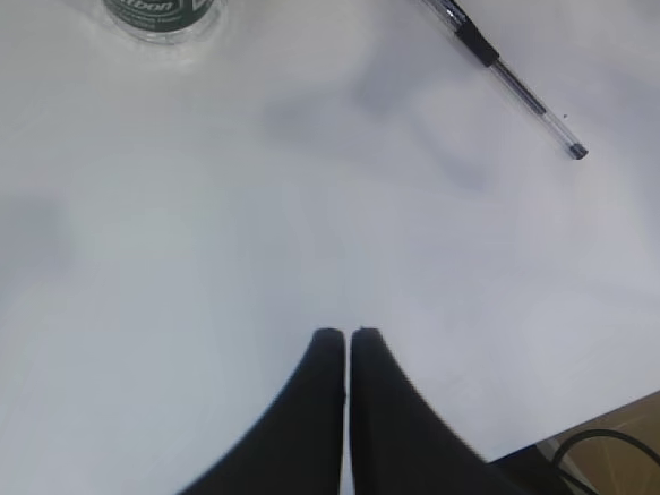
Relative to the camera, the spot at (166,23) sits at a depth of 0.27 meters.
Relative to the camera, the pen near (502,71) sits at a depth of 0.34 meters.
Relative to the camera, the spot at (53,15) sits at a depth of 0.29 meters.
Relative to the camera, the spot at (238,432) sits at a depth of 0.30 meters.
